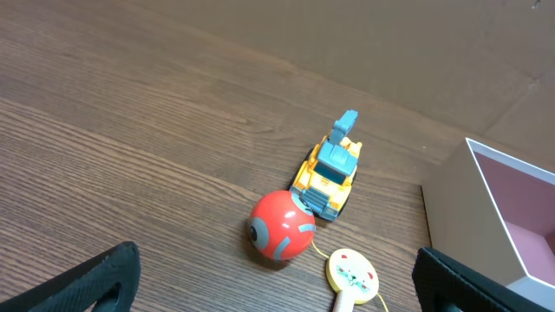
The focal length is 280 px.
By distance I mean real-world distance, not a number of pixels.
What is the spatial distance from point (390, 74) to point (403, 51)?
4.8cm

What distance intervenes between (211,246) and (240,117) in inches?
8.02

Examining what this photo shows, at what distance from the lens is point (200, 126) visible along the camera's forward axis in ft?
1.175

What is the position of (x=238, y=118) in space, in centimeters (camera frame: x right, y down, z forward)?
(-5.6, -5.4, 39.6)

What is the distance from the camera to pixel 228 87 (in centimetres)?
44.9

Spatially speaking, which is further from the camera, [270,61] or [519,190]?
[270,61]

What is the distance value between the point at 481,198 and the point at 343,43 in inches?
15.18

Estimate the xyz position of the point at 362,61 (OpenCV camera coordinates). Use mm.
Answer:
(167, -190, 562)

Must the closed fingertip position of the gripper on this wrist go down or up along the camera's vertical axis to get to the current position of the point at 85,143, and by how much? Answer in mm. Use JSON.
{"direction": "up", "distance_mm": 48}

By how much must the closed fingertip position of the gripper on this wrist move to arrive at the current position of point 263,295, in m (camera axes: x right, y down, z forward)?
(-0.012, 0.079, 0.134)

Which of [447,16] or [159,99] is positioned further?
[447,16]

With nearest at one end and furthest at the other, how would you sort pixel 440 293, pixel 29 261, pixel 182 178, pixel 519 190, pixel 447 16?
pixel 440 293, pixel 29 261, pixel 182 178, pixel 519 190, pixel 447 16

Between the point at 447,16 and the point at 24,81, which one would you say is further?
the point at 447,16

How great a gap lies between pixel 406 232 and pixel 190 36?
1.652 feet

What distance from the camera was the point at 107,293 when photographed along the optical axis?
80 millimetres

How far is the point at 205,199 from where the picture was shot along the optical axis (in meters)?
0.281

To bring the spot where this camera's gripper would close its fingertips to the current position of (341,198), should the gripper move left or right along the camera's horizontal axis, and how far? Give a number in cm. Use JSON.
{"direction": "right", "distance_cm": 6.4}

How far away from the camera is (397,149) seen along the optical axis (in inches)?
18.17

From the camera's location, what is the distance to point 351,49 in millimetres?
552

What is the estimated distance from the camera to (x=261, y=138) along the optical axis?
0.378m

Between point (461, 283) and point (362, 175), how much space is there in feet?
1.047

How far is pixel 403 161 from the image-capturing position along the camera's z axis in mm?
440

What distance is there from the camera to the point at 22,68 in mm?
342

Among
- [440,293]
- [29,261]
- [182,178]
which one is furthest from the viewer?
[182,178]

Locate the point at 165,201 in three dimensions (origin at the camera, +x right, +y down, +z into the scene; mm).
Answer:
(-107, 42, 265)

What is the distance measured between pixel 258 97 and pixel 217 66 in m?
0.103

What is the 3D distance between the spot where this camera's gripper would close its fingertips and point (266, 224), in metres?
0.131
